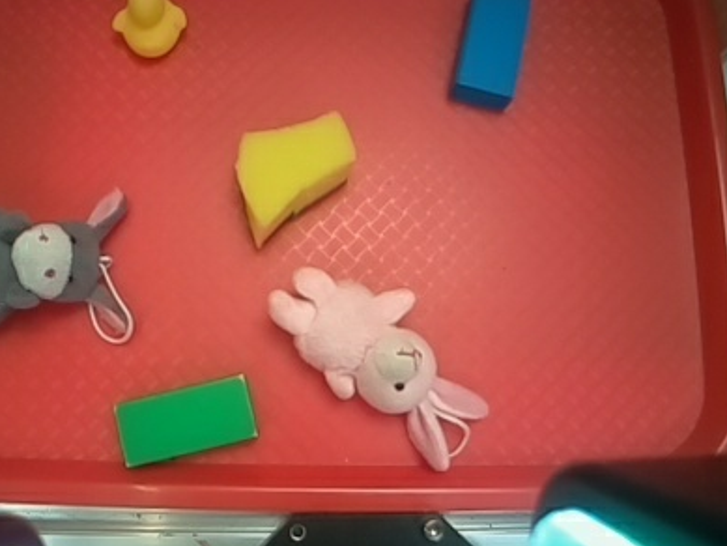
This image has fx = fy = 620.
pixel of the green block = column 185, row 419
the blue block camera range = 31.6 cm
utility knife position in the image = Not in this picture
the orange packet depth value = Orange packet not visible
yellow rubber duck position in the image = column 148, row 19
